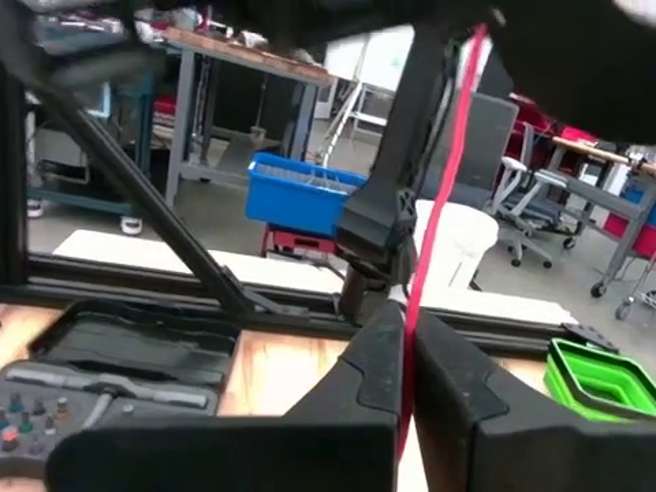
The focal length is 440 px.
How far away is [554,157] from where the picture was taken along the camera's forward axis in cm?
362.0

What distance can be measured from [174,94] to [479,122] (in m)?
1.782

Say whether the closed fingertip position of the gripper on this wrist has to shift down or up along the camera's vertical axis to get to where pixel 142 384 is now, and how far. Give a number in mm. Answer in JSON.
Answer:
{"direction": "down", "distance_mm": 88}

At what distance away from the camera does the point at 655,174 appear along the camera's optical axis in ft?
8.846

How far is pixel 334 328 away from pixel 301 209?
57.02 inches

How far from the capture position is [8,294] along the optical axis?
0.432 m

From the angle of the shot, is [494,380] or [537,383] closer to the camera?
[494,380]

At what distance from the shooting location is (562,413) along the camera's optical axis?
5.7cm

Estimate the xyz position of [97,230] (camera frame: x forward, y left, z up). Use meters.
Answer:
(2.200, 1.094, 0.075)

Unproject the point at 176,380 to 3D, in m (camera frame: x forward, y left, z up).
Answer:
(0.371, 0.123, -0.110)

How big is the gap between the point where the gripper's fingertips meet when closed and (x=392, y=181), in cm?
34.3

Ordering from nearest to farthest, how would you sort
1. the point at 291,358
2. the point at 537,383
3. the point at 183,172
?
the point at 291,358, the point at 537,383, the point at 183,172

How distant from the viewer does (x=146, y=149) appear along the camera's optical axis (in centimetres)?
219.1

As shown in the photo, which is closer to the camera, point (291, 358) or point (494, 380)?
point (494, 380)

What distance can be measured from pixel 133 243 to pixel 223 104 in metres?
2.646

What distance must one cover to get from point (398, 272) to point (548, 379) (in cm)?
22.1

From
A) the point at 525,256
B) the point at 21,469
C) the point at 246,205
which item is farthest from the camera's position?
the point at 525,256

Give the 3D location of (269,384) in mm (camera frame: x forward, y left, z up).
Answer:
(410, 52, -127)

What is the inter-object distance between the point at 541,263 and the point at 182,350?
3534 millimetres

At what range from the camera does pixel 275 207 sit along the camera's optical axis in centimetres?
190.7

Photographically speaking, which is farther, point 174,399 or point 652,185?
point 652,185

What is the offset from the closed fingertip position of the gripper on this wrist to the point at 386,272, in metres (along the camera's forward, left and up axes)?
(0.373, -0.045, -0.010)

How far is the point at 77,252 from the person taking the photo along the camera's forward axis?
0.546 m

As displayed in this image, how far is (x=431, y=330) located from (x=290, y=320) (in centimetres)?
40.7

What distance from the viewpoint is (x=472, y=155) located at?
2760 mm

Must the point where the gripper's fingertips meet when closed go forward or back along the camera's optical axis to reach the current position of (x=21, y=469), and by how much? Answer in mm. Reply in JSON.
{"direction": "forward", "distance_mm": 176}

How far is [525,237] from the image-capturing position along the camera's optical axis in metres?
3.635
